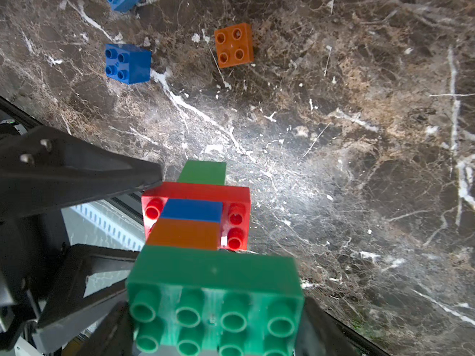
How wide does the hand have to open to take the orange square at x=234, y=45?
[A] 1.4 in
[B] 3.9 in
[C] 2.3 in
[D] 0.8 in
A
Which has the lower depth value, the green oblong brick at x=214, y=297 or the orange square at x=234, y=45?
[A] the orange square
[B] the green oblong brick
B
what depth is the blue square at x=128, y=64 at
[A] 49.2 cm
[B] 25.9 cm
B
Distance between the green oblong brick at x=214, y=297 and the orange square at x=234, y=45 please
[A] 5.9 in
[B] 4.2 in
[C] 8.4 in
C
